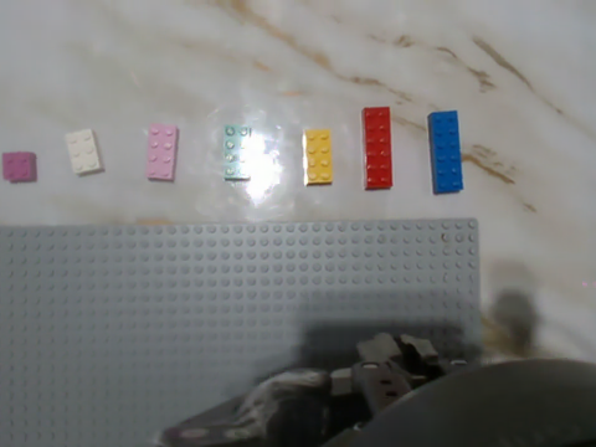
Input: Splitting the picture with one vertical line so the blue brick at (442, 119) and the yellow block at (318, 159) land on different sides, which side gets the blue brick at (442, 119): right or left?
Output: Right.
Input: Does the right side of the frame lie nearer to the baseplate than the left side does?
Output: No.
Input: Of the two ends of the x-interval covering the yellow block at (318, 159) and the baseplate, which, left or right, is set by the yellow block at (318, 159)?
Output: Right.
